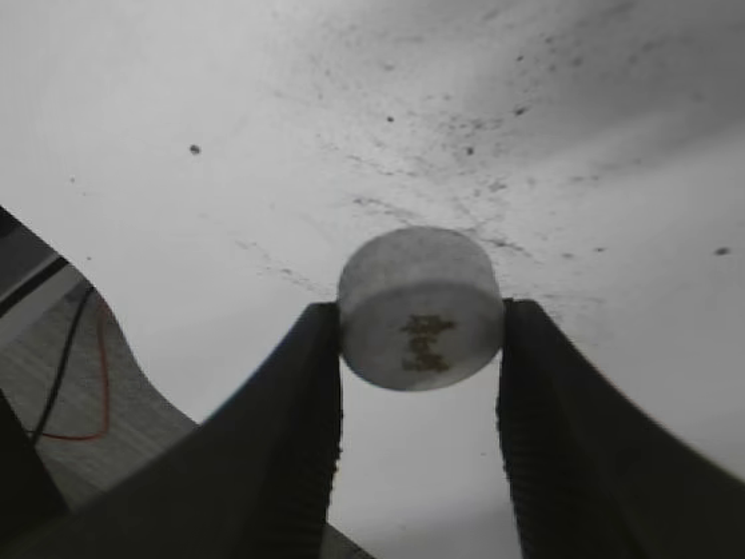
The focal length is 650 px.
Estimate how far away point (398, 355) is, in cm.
11.6
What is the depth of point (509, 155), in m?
0.164
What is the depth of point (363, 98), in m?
0.161
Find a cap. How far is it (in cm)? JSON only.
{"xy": [421, 310], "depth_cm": 11.3}
